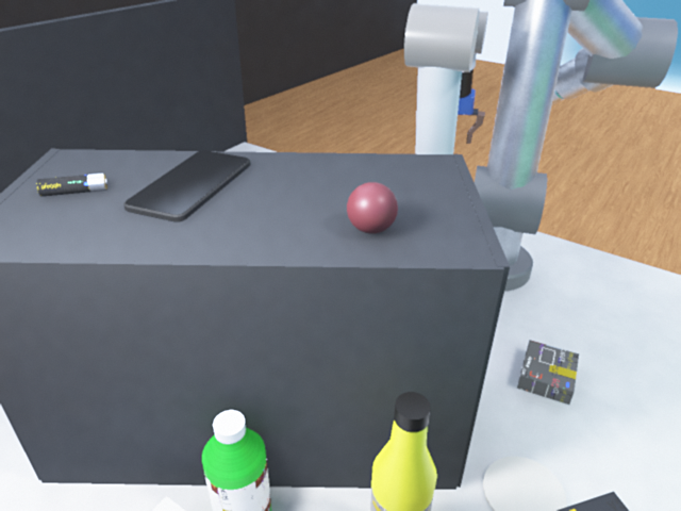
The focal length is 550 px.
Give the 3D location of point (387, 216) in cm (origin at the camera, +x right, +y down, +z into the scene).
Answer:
(4.3, -3.5, 49.1)

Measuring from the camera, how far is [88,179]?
0.569 meters

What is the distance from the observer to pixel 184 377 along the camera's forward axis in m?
0.549

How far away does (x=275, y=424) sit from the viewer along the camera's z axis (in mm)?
587

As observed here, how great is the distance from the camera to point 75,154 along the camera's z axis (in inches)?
25.99

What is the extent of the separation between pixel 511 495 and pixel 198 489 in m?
0.370

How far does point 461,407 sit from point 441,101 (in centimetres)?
41.3

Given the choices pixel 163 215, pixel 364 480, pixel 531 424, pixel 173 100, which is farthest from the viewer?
pixel 173 100

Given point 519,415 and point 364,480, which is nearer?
point 364,480

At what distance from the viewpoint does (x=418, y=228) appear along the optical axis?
525mm

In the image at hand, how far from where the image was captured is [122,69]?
1.143 meters

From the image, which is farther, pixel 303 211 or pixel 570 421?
pixel 570 421

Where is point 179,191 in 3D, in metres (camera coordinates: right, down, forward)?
(-0.168, -0.067, 0.567)

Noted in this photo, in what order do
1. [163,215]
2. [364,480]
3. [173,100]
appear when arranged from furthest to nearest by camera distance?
[173,100] > [364,480] > [163,215]

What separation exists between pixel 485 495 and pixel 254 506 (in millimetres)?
270

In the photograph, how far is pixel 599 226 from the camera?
246.8 cm

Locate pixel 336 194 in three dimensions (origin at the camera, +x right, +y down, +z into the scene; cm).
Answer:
(-0.4, -6.5, 58.2)

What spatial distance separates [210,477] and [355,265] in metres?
0.268

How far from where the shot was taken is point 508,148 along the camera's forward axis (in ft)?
2.842

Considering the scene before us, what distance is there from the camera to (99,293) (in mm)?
490

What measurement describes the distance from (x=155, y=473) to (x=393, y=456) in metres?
0.314

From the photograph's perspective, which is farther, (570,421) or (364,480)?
(570,421)

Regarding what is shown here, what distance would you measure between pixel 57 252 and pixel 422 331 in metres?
0.338
